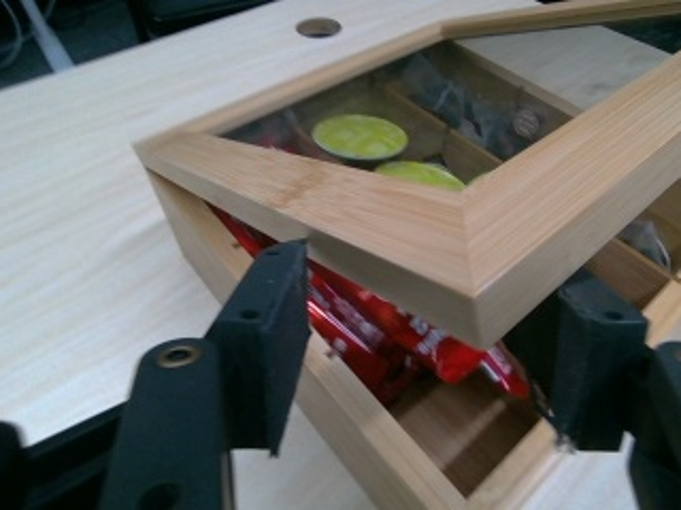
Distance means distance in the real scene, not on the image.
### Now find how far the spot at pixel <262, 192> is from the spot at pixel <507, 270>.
~0.084 m

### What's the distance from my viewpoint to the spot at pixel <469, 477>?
I'd say 0.210 m.

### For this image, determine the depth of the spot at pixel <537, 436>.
About 0.155 m.

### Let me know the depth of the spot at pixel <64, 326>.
0.276 m, roughly.

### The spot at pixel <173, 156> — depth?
The camera is 0.217 m from the spot at pixel <173, 156>.

